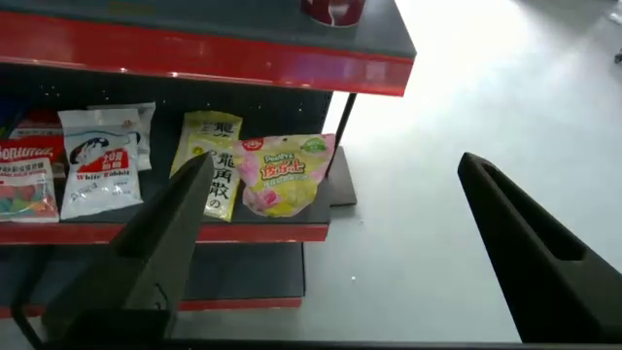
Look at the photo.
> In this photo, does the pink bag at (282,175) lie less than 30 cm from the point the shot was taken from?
nope
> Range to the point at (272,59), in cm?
about 30.8 cm
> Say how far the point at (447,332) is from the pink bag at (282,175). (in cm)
about 89.2 cm
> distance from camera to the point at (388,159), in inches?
about 56.5 in
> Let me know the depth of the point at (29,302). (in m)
about 0.858 m
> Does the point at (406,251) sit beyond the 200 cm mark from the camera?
nope
